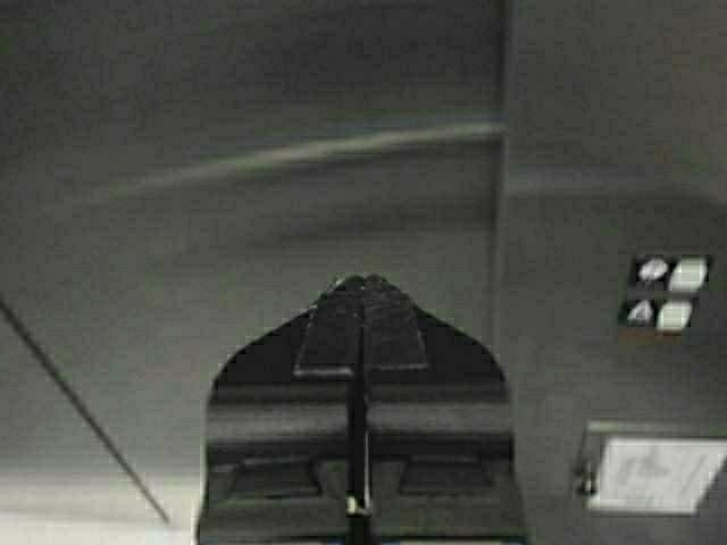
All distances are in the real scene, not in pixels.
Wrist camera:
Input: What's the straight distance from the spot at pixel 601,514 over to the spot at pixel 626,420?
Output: 13.9 centimetres
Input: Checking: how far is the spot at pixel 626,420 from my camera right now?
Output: 38.6 centimetres
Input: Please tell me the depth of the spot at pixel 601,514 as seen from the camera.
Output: 49.3 centimetres
